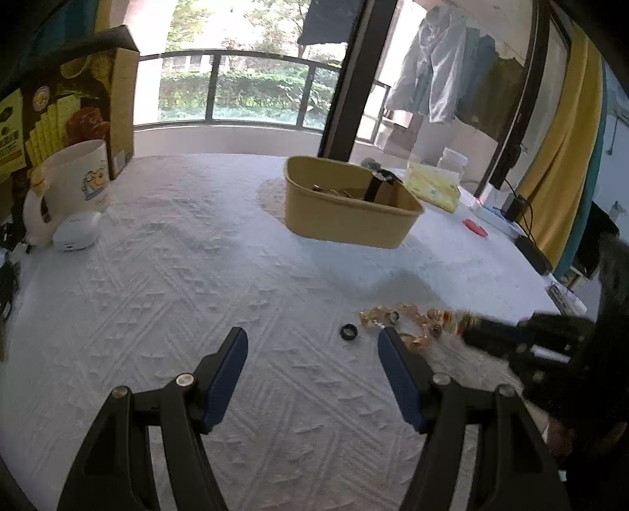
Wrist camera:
[request] What depth would a depth sensor at the camera report for the spot at <194, 400>?
[reply] approximately 66 millimetres
[request] What depth would a depth sensor at the camera report for the spot at <257, 360>?
[reply] approximately 145 millimetres
[request] What depth would a depth sensor at the camera report for the spot at <374, 135>?
[reply] approximately 2024 millimetres
